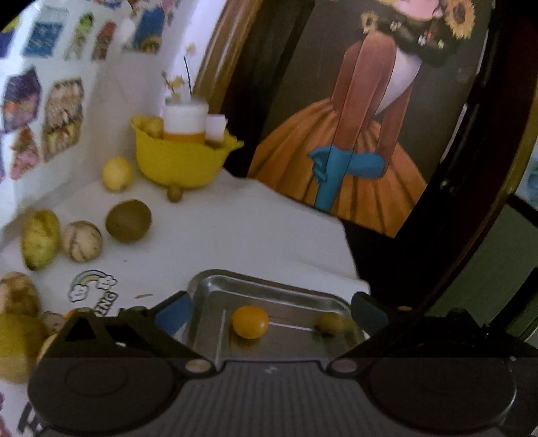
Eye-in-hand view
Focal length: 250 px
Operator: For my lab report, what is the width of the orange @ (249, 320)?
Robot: Approximately 3.5 cm.
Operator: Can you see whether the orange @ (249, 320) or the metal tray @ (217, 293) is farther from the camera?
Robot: That would be the metal tray.
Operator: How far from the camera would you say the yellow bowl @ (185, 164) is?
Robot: I'd estimate 37.9 cm.
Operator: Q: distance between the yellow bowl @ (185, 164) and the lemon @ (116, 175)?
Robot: Around 11.6 cm, point to point.
